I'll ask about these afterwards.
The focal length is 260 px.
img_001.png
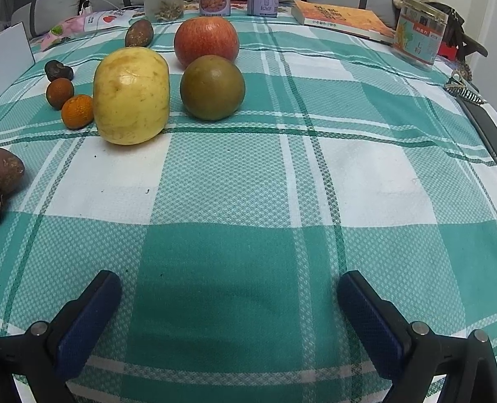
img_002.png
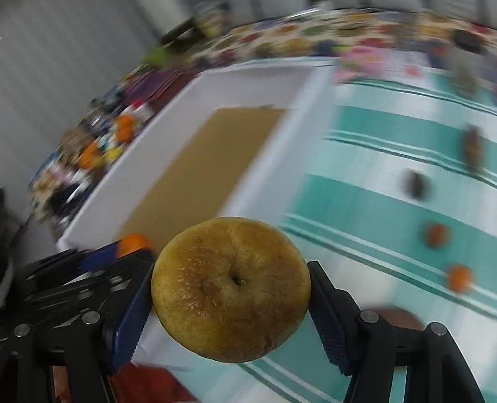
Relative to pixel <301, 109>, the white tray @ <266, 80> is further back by 141 mm.
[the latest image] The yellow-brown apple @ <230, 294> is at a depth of 88 mm.
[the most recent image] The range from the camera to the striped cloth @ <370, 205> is 307 mm.
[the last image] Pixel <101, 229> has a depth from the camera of 438 mm.
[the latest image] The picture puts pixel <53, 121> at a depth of 2152 mm.
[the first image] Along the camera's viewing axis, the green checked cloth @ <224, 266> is 116 mm out.
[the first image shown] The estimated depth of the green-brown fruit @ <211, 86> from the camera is 158 mm.
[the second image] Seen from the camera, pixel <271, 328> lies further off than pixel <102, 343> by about 25 mm.
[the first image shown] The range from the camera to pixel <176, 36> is 213 mm.
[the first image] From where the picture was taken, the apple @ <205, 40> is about 205 mm away.
